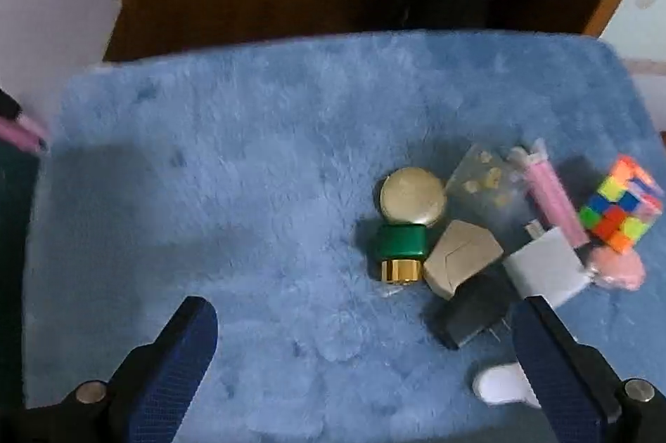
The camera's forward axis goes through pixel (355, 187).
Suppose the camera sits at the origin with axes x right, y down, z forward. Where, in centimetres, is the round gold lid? (4.3, 0.7, 34.8)
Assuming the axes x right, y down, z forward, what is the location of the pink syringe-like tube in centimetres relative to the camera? (16.5, 0.7, 34.7)
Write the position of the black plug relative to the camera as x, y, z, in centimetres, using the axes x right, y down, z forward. (8.4, 9.0, 30.5)
